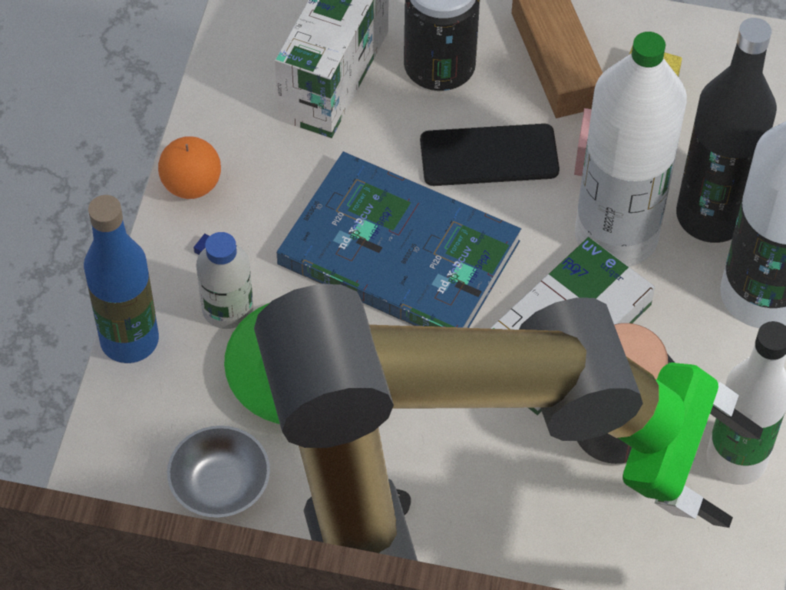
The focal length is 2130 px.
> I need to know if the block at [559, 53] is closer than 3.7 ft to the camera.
No
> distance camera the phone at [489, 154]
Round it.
7 ft
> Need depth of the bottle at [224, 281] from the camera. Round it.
7 ft
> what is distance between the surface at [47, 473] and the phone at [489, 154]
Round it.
3 ft
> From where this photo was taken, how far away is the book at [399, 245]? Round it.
7 ft
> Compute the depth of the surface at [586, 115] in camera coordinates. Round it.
7 ft
